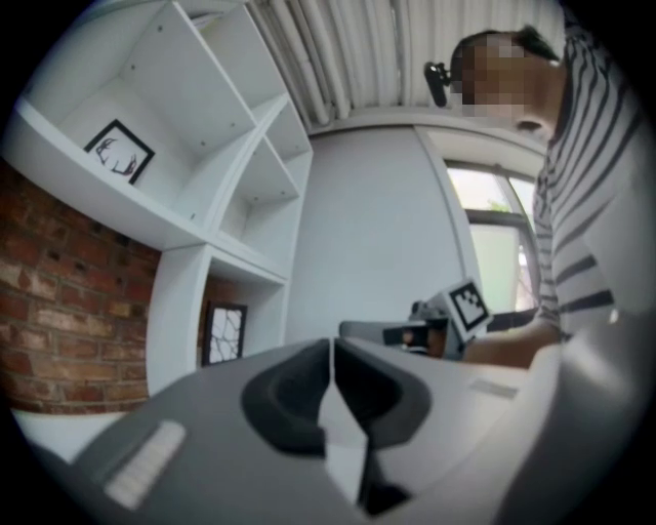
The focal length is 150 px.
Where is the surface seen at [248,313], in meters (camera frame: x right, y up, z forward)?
(-0.266, -0.168, 0.458)

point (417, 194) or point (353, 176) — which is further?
point (353, 176)

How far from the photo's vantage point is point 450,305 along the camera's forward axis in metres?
0.146

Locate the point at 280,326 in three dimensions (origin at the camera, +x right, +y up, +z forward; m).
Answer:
(-0.144, -0.189, 0.419)

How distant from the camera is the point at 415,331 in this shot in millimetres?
159

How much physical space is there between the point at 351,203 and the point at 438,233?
544 mm

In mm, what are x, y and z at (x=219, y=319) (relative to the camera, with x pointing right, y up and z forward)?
(-247, -129, 292)

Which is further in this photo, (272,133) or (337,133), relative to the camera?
(337,133)

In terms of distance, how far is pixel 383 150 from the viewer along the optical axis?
1052 mm

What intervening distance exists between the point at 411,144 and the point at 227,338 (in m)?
1.669

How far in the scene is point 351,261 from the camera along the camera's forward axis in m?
0.809

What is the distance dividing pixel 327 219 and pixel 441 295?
840mm

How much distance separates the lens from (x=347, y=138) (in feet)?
3.936

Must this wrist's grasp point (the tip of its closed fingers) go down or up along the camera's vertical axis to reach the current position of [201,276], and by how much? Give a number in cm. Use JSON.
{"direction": "up", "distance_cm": 3.1}

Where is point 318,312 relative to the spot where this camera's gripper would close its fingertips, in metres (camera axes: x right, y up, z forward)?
(-0.067, -0.203, 0.653)

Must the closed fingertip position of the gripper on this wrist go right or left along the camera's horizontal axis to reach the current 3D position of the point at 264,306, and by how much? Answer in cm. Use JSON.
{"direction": "left", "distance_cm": 21.0}

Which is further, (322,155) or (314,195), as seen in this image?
(322,155)

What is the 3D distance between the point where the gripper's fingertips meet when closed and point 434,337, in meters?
0.125

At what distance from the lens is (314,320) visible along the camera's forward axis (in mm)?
753

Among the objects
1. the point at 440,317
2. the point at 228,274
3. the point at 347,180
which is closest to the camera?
the point at 440,317

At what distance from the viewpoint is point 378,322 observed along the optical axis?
168 millimetres

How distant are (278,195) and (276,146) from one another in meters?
0.315

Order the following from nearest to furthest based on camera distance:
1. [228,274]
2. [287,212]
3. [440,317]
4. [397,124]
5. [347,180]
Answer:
[440,317] → [228,274] → [287,212] → [347,180] → [397,124]

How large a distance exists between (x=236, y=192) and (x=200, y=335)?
0.555m

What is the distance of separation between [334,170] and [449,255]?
96.6cm

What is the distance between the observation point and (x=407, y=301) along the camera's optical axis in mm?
682

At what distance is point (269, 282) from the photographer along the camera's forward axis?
438mm
